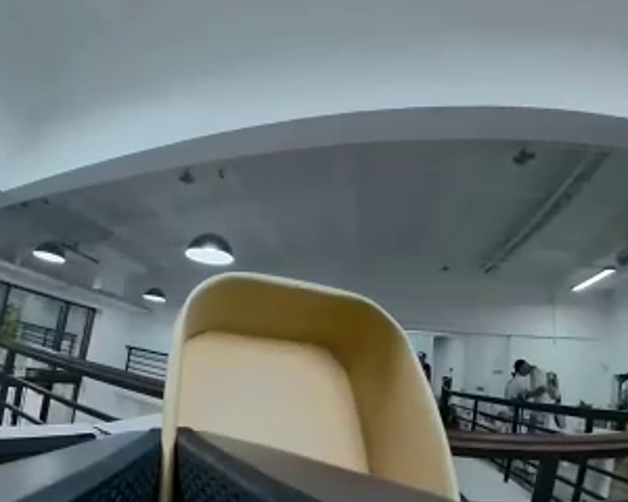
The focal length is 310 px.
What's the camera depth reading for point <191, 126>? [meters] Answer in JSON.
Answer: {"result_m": 1.42}
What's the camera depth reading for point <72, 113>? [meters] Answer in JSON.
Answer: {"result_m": 1.75}
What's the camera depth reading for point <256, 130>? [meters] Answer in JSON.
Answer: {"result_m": 1.37}
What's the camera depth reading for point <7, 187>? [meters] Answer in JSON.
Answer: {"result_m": 1.58}
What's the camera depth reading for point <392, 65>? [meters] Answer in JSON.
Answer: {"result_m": 1.36}
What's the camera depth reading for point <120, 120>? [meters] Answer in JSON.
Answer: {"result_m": 1.56}
